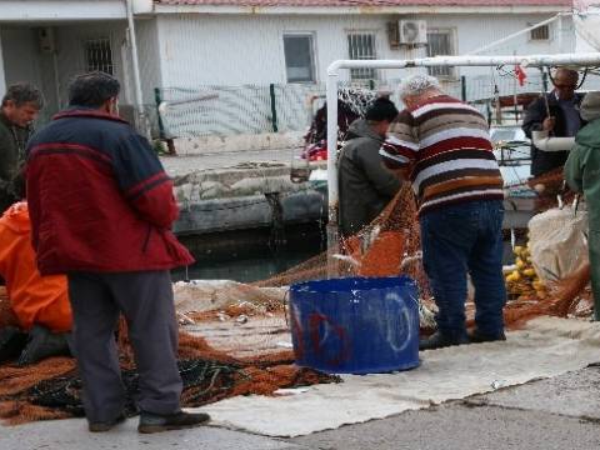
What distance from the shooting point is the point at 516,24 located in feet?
115

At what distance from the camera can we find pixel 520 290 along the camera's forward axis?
35.5ft

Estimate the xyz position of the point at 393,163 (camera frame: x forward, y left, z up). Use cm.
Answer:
(819, -59, 40)

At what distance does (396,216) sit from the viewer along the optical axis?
1039 cm

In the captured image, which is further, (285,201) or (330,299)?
(285,201)

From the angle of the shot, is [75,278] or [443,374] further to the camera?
[443,374]

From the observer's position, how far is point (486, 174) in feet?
26.8

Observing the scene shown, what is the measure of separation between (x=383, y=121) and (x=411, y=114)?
86.0 inches

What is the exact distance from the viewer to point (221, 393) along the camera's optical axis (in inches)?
280

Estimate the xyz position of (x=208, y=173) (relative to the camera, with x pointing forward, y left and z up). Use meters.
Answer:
(22.32, 1.60, 0.90)

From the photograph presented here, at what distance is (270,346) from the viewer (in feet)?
29.1

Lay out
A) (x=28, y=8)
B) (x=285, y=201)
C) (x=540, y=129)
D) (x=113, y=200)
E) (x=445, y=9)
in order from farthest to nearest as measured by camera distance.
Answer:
1. (x=445, y=9)
2. (x=28, y=8)
3. (x=285, y=201)
4. (x=540, y=129)
5. (x=113, y=200)

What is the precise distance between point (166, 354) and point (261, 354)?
2.17 m

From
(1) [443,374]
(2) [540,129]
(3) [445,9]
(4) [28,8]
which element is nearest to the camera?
(1) [443,374]

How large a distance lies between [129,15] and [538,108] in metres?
18.0

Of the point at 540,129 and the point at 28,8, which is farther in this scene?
the point at 28,8

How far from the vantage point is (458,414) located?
6485 millimetres

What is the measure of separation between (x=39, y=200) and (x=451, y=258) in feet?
9.59

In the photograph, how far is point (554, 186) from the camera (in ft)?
36.5

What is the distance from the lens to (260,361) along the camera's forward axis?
26.5 feet

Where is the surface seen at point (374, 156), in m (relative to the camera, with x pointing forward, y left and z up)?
(10.56, -0.61, 0.56)

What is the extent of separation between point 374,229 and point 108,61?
20.4 metres

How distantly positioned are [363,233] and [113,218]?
177 inches
